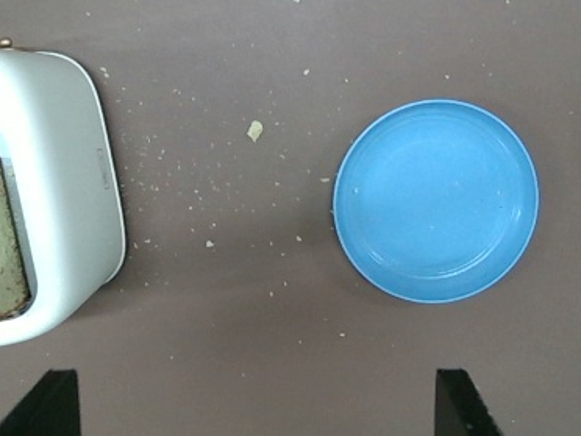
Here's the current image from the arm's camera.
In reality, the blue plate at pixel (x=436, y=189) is 19.8 cm wide.
